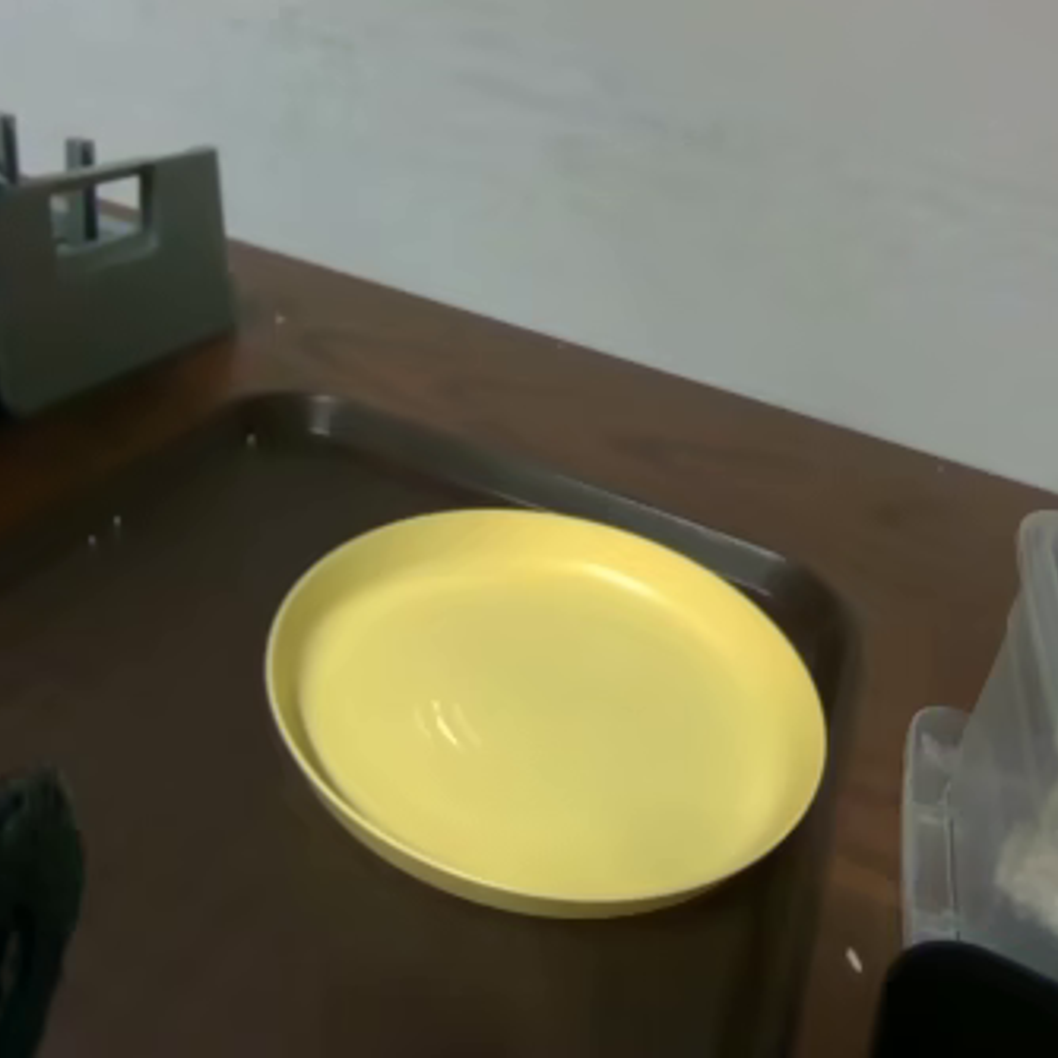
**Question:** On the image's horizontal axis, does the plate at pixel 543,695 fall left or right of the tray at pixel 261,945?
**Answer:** right

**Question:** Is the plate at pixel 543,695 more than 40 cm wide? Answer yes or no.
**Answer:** no

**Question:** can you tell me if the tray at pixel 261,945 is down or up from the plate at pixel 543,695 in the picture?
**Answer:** down

